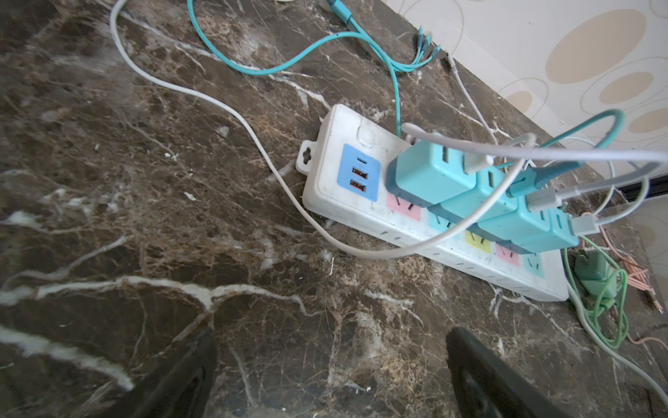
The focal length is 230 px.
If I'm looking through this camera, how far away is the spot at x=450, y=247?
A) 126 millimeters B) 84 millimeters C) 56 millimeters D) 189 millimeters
D
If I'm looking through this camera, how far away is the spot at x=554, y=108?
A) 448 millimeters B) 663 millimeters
A
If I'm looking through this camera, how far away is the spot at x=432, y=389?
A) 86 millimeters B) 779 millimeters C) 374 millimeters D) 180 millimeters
D
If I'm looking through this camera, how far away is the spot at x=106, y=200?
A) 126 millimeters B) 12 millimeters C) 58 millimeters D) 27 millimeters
A
